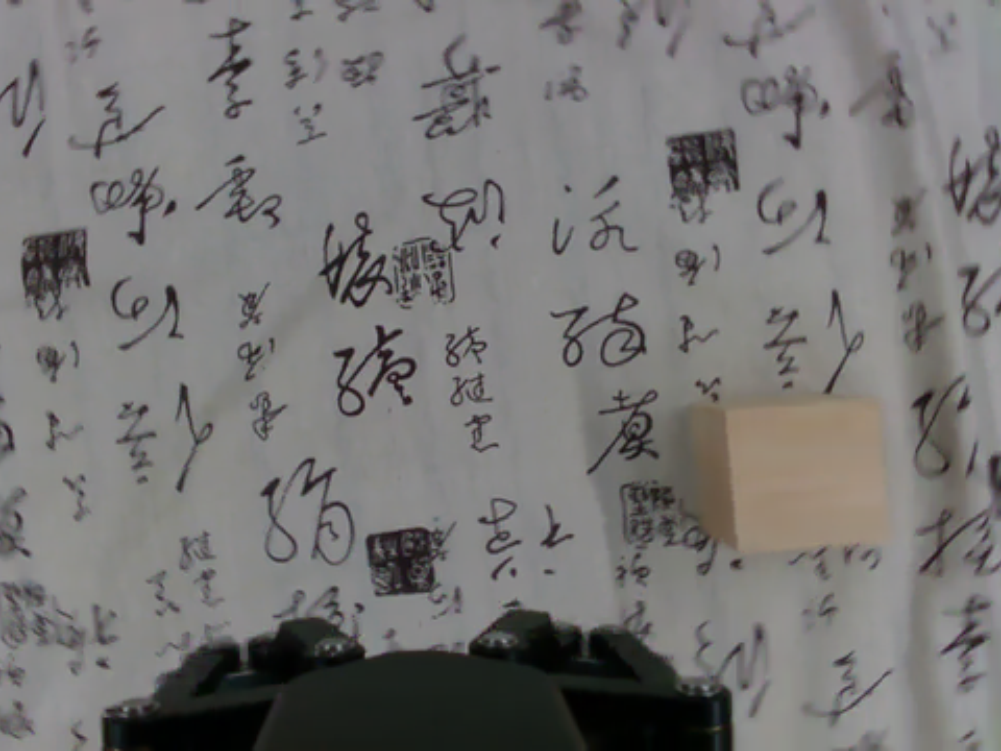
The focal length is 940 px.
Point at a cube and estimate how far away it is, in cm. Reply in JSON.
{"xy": [787, 449], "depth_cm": 37.7}
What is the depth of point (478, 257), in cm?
43.6
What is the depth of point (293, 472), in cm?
44.1
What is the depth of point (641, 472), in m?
0.436
